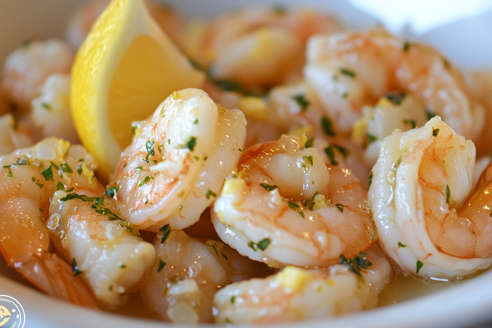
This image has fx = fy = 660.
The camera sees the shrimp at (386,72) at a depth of 219 mm.
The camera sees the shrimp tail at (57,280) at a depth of 153 mm.
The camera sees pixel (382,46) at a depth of 220 mm.
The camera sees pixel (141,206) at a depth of 161 mm.
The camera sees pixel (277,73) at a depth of 276 mm.
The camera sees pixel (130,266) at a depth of 155 mm.
